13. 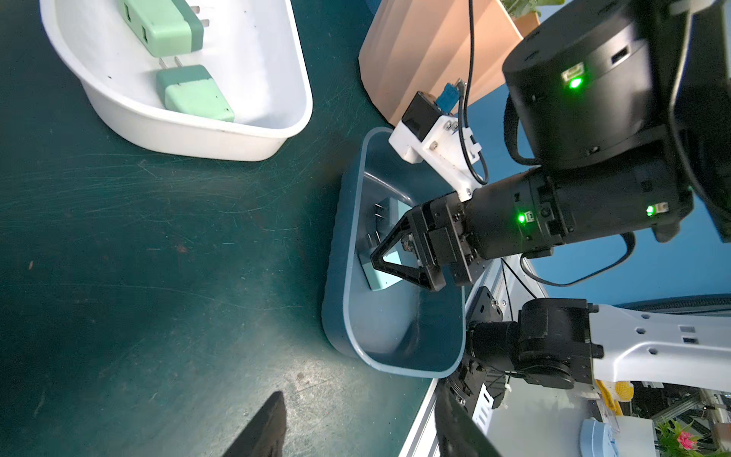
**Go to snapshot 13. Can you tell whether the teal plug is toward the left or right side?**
left

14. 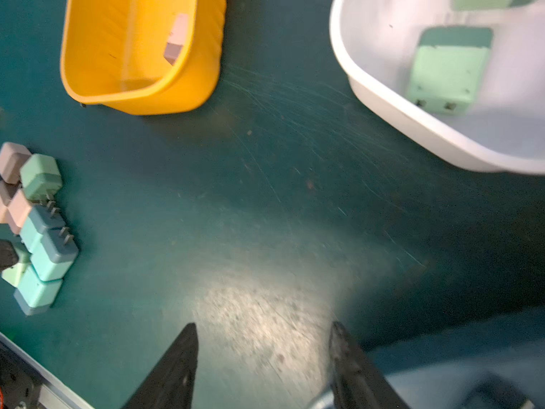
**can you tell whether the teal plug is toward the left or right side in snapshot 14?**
left

